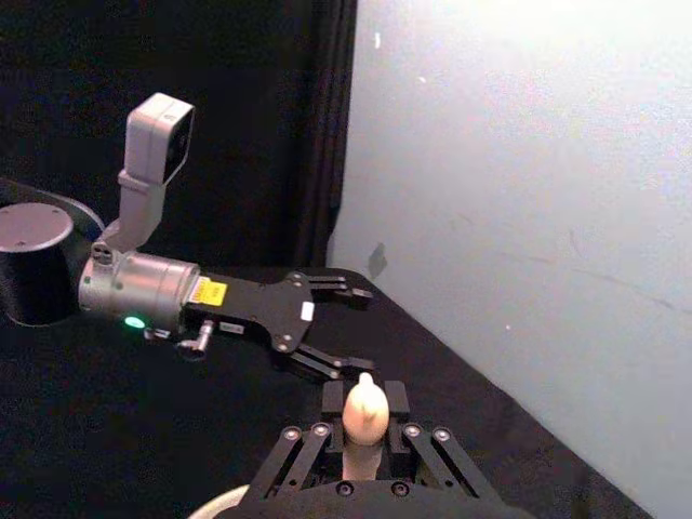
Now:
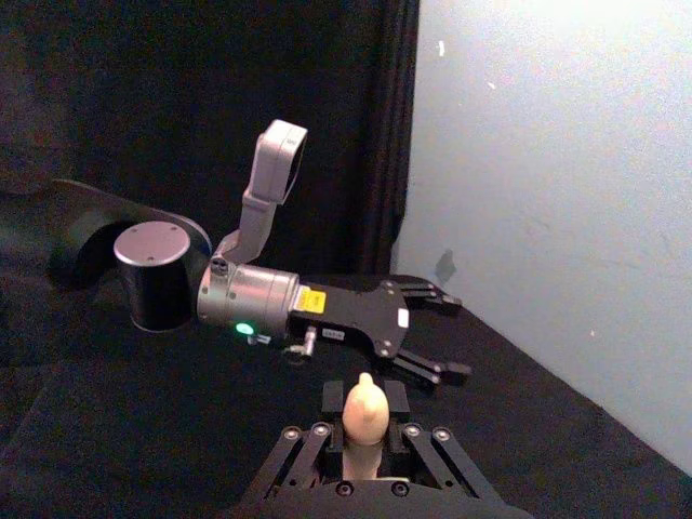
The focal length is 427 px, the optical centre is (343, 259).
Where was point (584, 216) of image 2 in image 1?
[502, 212]
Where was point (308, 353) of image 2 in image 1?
[201, 347]
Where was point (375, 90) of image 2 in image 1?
[312, 80]
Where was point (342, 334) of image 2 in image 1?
[241, 328]
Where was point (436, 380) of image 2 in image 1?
[335, 375]
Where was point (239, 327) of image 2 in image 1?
[128, 320]
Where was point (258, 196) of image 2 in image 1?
[137, 176]
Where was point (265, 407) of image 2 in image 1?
[169, 406]
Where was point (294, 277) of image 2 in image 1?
[191, 267]
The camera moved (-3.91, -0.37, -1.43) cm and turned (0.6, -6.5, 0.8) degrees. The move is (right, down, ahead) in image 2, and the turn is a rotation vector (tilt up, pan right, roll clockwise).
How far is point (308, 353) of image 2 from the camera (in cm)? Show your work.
Match in image 1: (201, 347)
Lens distortion: small
With the camera's turn undone = (201, 347) rotated by (-0.6, 6.5, -0.8) degrees = (254, 351)
Parallax in x = 254 − 308 = -54 px
Pixels from centre = 254 − 343 = -89 px
Depth = (focal length × move right − pixels from centre × move ahead) ÷ parallax = (427 × (-3.91) − (-89) × (-1.43)) ÷ (-54) = (-1669.57 − 127.27) ÷ (-54) = -1796.84 ÷ (-54) = 33.3 cm
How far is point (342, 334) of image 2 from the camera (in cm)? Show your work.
Match in image 1: (241, 328)
Lens distortion: small
With the camera's turn undone = (241, 328) rotated by (-0.6, 6.5, -0.8) degrees = (292, 332)
Parallax in x = 292 − 342 = -50 px
Pixels from centre = 292 − 343 = -51 px
Depth = (focal length × move right − pixels from centre × move ahead) ÷ parallax = (427 × (-3.91) − (-51) × (-1.43)) ÷ (-50) = (-1669.57 − 72.93) ÷ (-50) = -1742.5 ÷ (-50) = 34.9 cm
